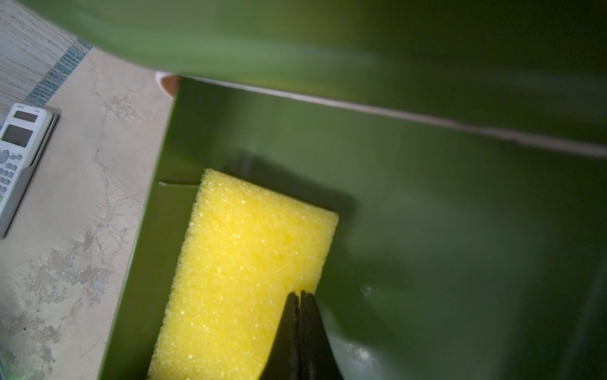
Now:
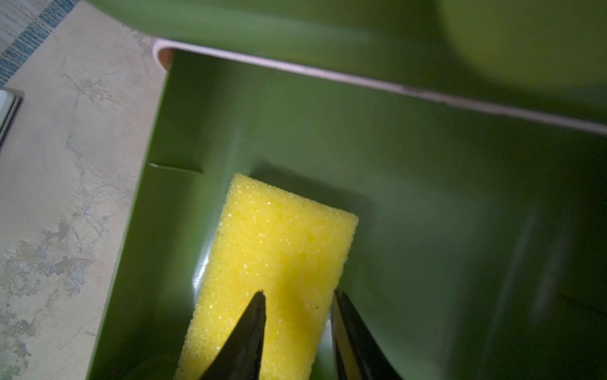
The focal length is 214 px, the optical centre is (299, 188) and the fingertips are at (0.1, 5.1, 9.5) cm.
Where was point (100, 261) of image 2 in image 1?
[119, 272]
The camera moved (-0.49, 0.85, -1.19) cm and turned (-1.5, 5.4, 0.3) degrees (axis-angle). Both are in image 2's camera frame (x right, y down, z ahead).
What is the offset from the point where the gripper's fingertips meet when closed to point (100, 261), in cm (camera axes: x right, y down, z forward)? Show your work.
In image 1: (119, 272)
Lens distortion: small
Corrected for the turn = (119, 272) rotated by (1.5, -5.4, -0.3) degrees = (84, 274)
Parallax in x = 84 − 100 = -16 px
Pixels from centre = 84 − 299 = -215 px
Depth = (focal length × move right − pixels from centre × move ahead) / parallax = (214 × (-0.49) − (-215) × (-1.19)) / (-16) = (-104.86 − 255.85) / (-16) = -360.71 / (-16) = 22.5 cm
Right of the camera ≈ -21.0 cm
Down from the camera ≈ 7.2 cm
From the fingertips = (right, down, depth) − fingertips = (-21.0, 7.2, 22.5) − (0.1, 5.1, 9.5) = (-21.1, 2.1, 13.0) cm
Between the fingers? no
